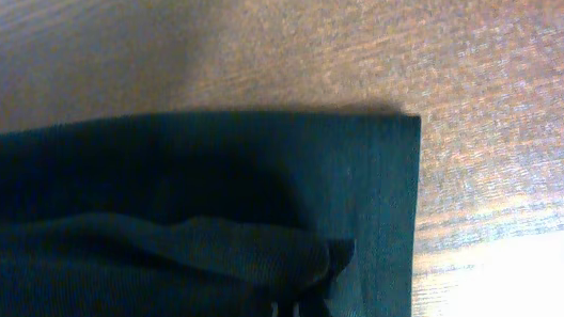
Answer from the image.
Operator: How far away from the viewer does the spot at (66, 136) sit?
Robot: Maybe 0.187 m.
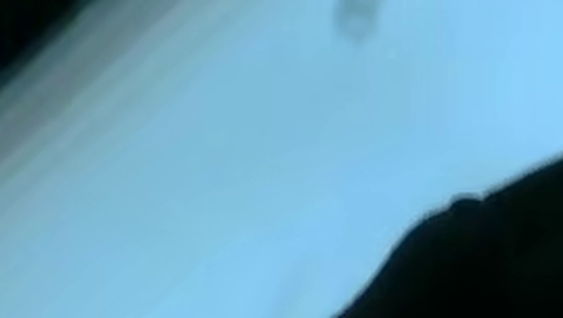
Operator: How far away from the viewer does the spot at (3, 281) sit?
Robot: Maybe 0.414 m.
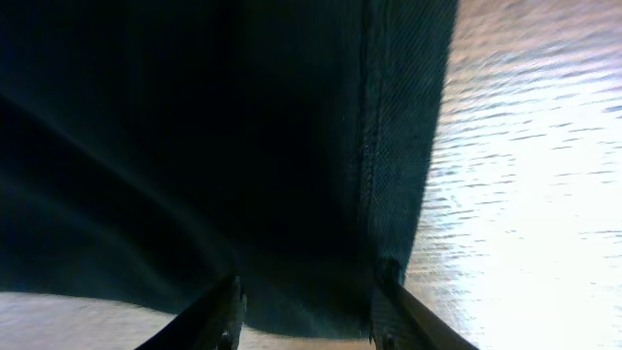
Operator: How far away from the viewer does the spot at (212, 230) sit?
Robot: Maybe 0.100 m.
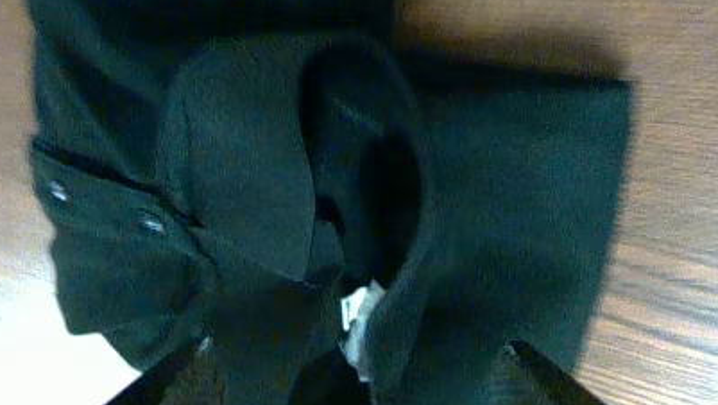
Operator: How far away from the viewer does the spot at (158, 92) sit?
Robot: Maybe 0.201 m.
